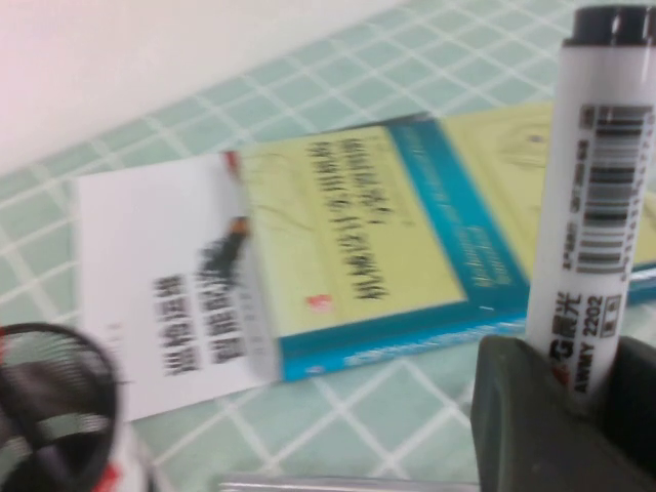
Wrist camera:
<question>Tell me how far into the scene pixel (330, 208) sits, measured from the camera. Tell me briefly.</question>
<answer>The depth of pixel (330, 208) is 40.2 cm.</answer>
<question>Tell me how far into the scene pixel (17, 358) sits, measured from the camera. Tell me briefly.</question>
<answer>The depth of pixel (17, 358) is 25.8 cm.</answer>
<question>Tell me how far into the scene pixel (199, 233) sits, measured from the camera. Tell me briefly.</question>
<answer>The depth of pixel (199, 233) is 42.2 cm.</answer>
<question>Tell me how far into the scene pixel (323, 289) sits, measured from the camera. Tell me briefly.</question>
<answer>The depth of pixel (323, 289) is 35.8 cm.</answer>
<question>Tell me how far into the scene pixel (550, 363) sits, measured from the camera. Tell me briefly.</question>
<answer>The depth of pixel (550, 363) is 10.5 cm.</answer>
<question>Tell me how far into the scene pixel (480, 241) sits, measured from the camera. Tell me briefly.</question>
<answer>The depth of pixel (480, 241) is 38.2 cm.</answer>
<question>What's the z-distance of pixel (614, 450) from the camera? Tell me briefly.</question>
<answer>Pixel (614, 450) appears at a camera distance of 7.4 cm.</answer>
